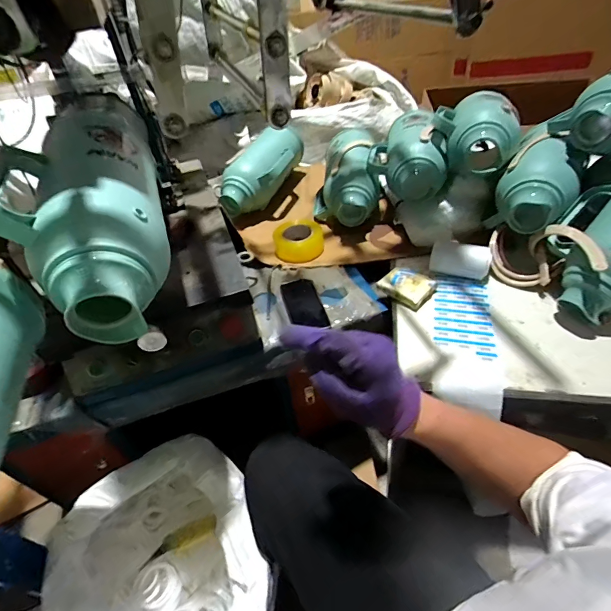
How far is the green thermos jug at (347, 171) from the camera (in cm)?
104.6
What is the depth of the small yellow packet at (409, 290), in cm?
78.8
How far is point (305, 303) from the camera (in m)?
0.818
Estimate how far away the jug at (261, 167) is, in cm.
111.5
